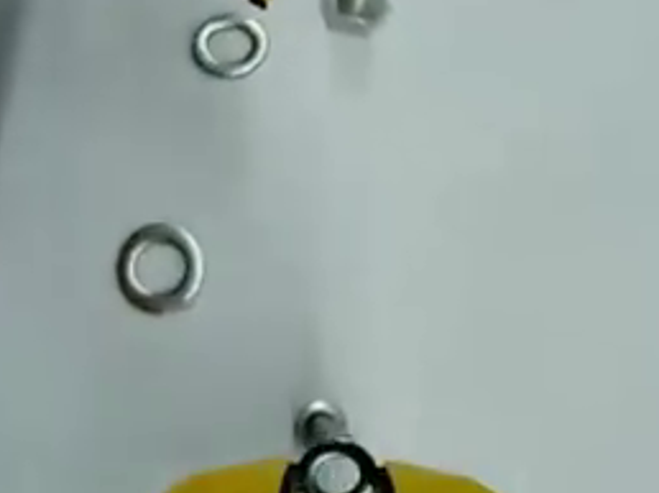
- In terms of distance to the camera, which is greater: the point at (422, 274) or the point at (563, 83)?
- The point at (563, 83)
- Give me the direct distance from the point at (563, 83) to the point at (151, 491).
- About 27.3 cm
- Please report the distance between the lens and the point at (151, 491).
- About 19.0 cm
- Tell me the distance from the viewpoint to the point at (555, 461).
- About 21.2 cm
- What distance separates the point at (180, 346) from the camera?
- About 20.5 cm
- Depth to the point at (236, 277), please.
- About 21.4 cm
